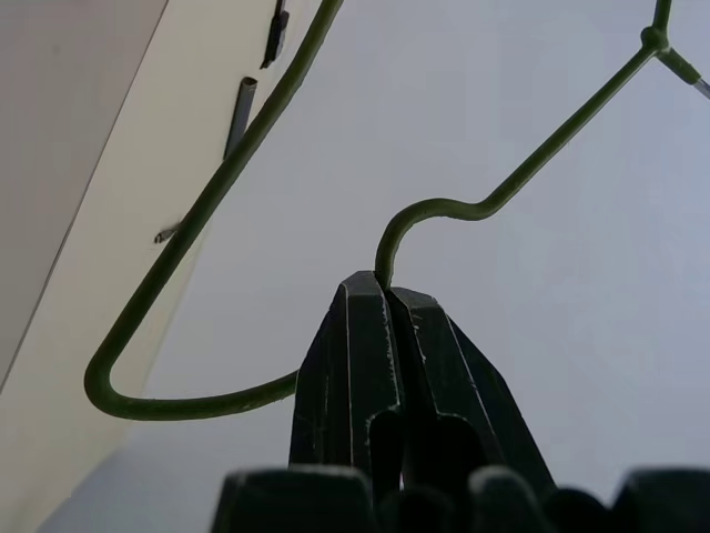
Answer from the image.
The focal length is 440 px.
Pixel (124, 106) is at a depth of 24.8 centimetres.
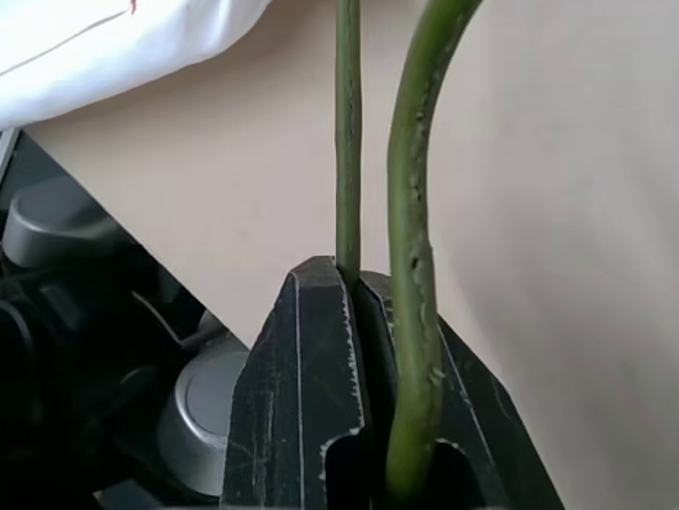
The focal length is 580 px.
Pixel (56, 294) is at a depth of 34.7 centimetres.
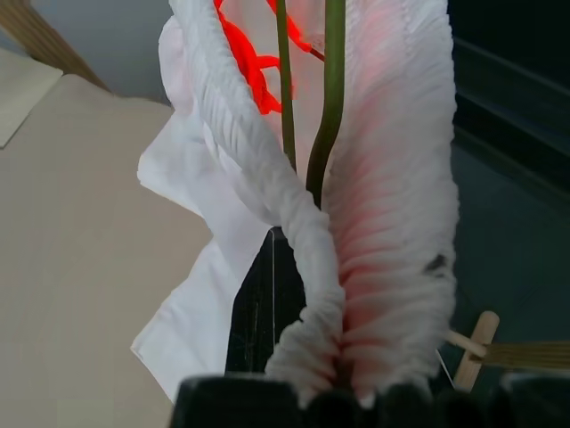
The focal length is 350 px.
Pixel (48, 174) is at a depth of 41.6 centimetres.
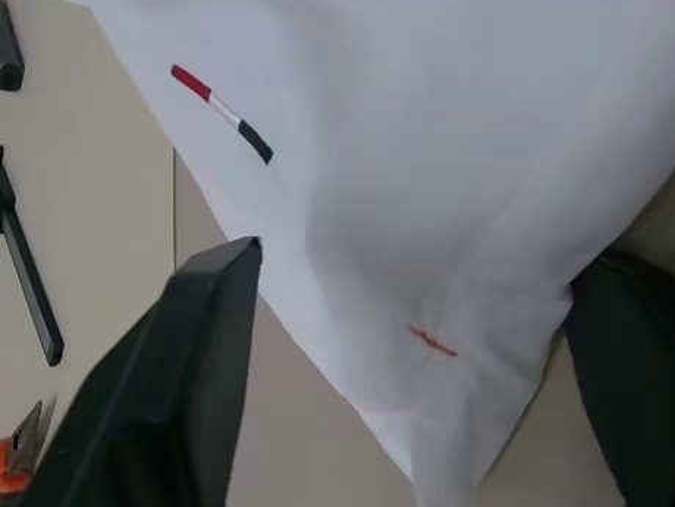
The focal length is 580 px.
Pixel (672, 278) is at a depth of 7.7 centimetres.
